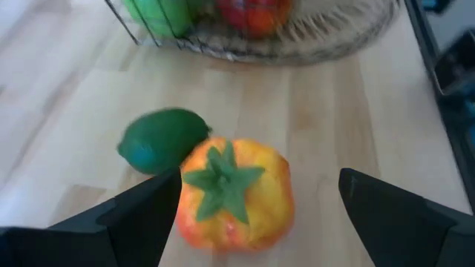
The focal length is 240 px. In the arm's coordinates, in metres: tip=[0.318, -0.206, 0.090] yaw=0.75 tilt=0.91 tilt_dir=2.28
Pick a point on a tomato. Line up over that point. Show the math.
Tomato: at (237, 194)
Going straight down, the gripper lands at: (256, 195)
Offset right in the image ≈ -0.010 m
Offset up in the image ≈ 0.000 m
Image right, in the arm's axes = (cos(yaw), sin(yaw)) = (cos(0.75), sin(0.75)) = (0.732, 0.682)
Image up, in the arm's axes = (-sin(yaw), cos(yaw)) = (-0.682, 0.732)
Move = offset right * image right + offset up * image up = -0.010 * (0.732, 0.682) + 0.000 * (-0.682, 0.732) = (-0.007, -0.007) m
Goal = tip + move = (0.318, -0.206) + (-0.007, -0.007) = (0.311, -0.213) m
Length of the move = sqrt((-0.007)^2 + (-0.007)^2) = 0.010 m
Already lined up (within 0.02 m)? 0.010 < 0.02, so yes
